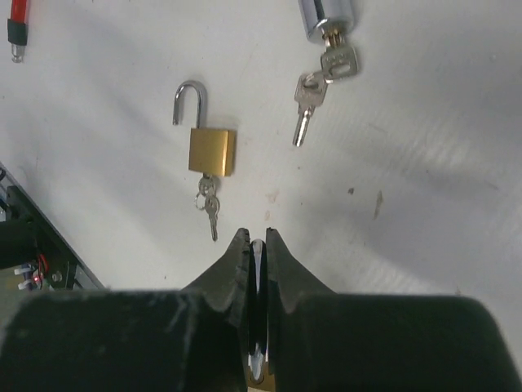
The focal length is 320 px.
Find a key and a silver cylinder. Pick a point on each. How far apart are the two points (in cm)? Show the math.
Key: at (311, 91), depth ≈ 18.1 cm
Silver cylinder: at (323, 15), depth ≈ 15.1 cm
Gap across the image ≈ 2.7 cm
Depth gap = 18.1 - 15.1 = 3.0 cm
Straight-line distance = √(gap across the image² + depth gap²) = √(2.7² + 3.0²) = 4.0 cm
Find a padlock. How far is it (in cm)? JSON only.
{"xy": [213, 144], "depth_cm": 21.7}
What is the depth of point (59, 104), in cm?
36.1
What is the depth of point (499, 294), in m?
0.143
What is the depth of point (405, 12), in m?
0.151
